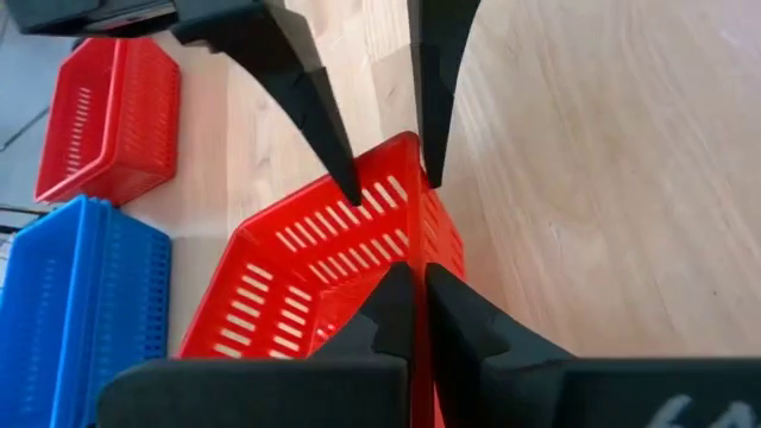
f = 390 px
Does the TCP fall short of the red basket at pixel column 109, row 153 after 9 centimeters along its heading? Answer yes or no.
Yes
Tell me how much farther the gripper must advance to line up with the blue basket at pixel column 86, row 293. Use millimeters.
119 millimeters
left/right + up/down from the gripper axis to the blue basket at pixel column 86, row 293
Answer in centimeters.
20.5 centimeters to the left; 7.6 centimeters down
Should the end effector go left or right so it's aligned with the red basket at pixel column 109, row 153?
Left
